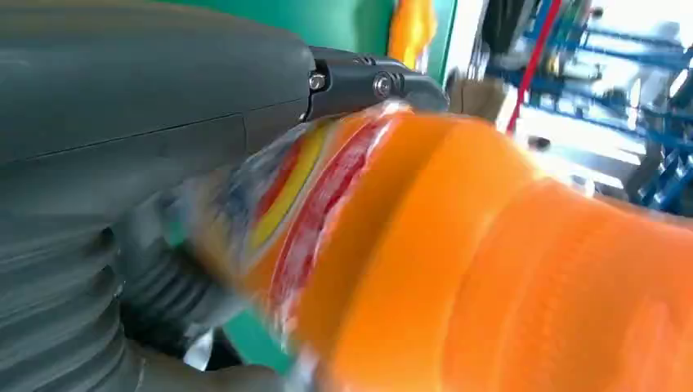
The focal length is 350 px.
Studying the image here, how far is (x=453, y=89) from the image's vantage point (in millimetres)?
1020
